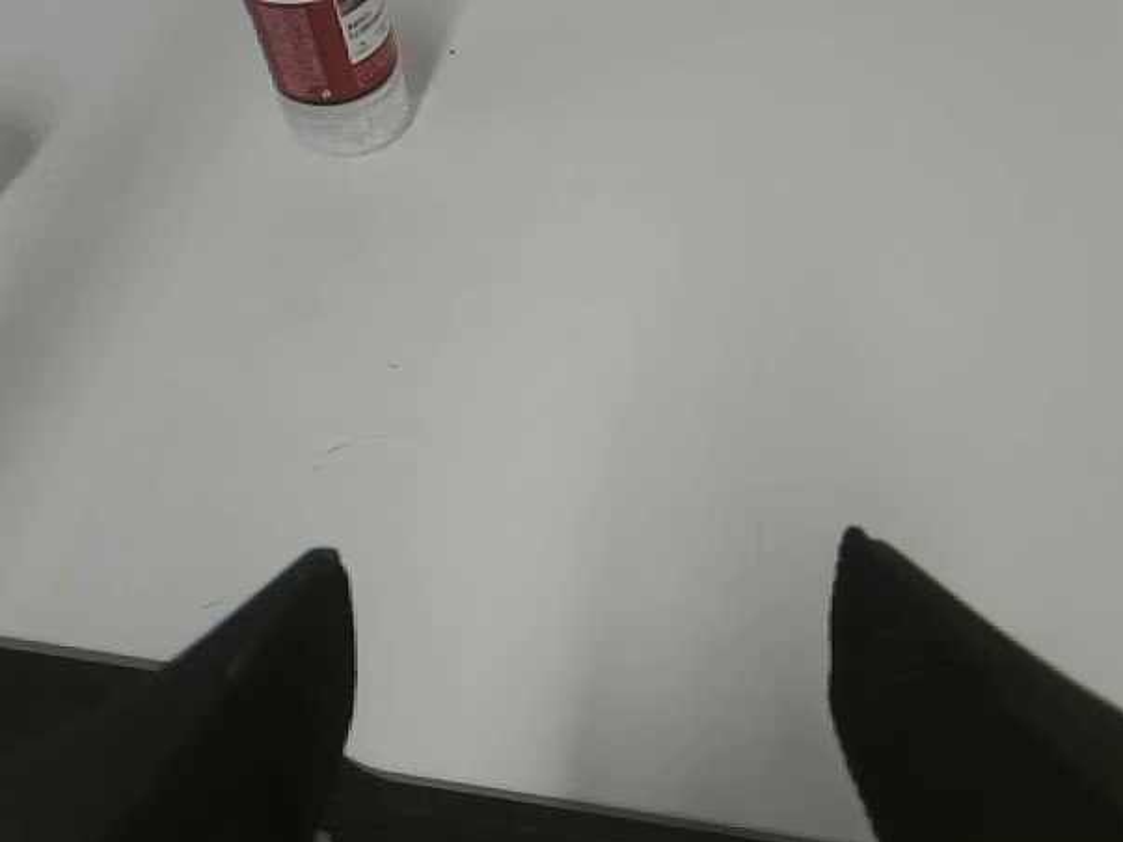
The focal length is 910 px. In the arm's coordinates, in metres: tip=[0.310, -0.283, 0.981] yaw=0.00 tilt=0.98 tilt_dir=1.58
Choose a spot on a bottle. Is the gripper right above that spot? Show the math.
Bottle: pixel (332, 60)
Where the gripper would land: (588, 828)
Error right in the picture ≈ -0.113 m
Error up in the picture ≈ 0.318 m
Picture right, in the arm's axes = (cos(yaw), sin(yaw)) = (cos(0.00), sin(0.00)) = (1.000, 0.000)
Picture up, in the arm's axes = (-sin(yaw), cos(yaw)) = (0.000, 1.000)
Move = error right * picture right + error up * picture up = -0.113 * (1.000, 0.000) + 0.318 * (0.000, 1.000) = (-0.113, 0.318) m
New position = tip + move = (0.310, -0.283) + (-0.113, 0.318) = (0.197, 0.035) m
Length of the move = sqrt((-0.113)^2 + 0.318^2) = 0.337 m
Lined up (within 0.02 m)? 0.337 >= 0.02, so no
